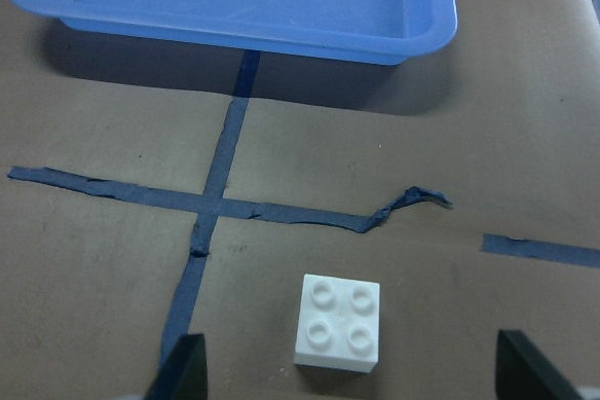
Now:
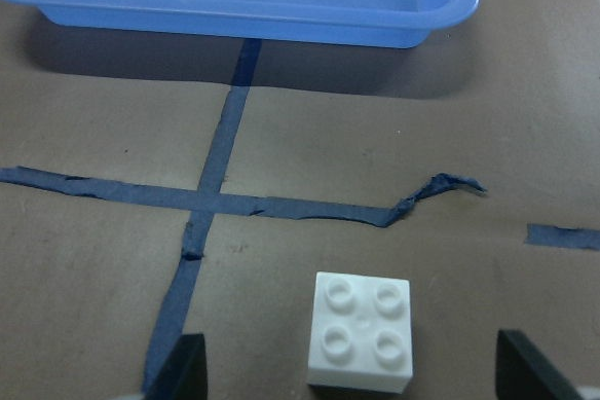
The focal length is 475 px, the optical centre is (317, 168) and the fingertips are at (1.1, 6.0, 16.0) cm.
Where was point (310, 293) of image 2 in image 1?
[298, 289]
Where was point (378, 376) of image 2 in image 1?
[351, 361]
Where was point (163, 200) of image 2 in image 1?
[173, 202]
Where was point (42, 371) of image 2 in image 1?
[76, 347]
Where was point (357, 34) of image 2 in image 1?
[345, 55]
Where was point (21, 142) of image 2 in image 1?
[45, 144]
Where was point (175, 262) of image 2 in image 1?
[184, 258]
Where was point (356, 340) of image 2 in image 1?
[334, 331]
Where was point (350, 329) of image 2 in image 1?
[330, 323]
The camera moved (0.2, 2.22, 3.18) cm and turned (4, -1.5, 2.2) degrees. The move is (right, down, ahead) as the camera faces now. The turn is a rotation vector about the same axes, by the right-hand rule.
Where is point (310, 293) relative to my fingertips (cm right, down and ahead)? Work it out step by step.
Same point in image 1: (298, 289)
Lens distortion: small
Without the rotation = (298, 289) rotated by (-4, 1.5, -2.2) degrees = (316, 325)
Shift in y = 325 − 293 = 32 px
Pixels from centre = 325 − 168 = 157 px
Depth = (focal length × move down − pixels from centre × move ahead) / shift = (475 × 2.22 − 157 × 3.18) / 32 = (1054.5 − 499.26) / 32 = 555.24 / 32 = 17.4 cm
Right of the camera = (x − centre x) × depth / focal length = (310 − 317) × 17.4 / 475 = -0.3 cm
Down from the camera = (y − centre y) × depth / focal length = (293 − 168) × 17.4 / 475 = 4.6 cm
Offset = (right, down, depth) − fingertips = (-0.3, 4.6, 17.4) − (1.1, 6.0, 16.0) = (-1.4, -1.4, 1.4) cm
Would the fingertips close on that exact spot? maybe
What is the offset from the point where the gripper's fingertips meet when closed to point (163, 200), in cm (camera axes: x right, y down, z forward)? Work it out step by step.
Same point in image 1: (173, 202)
Lens distortion: small
Without the rotation = (173, 202) rotated by (-4, 1.5, -2.2) degrees = (187, 240)
Shift in y = 240 − 200 = 40 px
Pixels from centre = 240 − 168 = 72 px
Depth = (focal length × move down − pixels from centre × move ahead) / shift = (475 × 2.22 − 72 × 3.18) / 40 = (1054.5 − 228.96) / 40 = 825.54 / 40 = 20.6 cm
Right of the camera = (x − centre x) × depth / focal length = (163 − 317) × 20.6 / 475 = -6.7 cm
Down from the camera = (y − centre y) × depth / focal length = (200 − 168) × 20.6 / 475 = 1.4 cm
Offset = (right, down, depth) − fingertips = (-6.7, 1.4, 20.6) − (1.1, 6.0, 16.0) = (-7.8, -4.6, 4.6) cm
Would the fingertips close on that exact spot? no
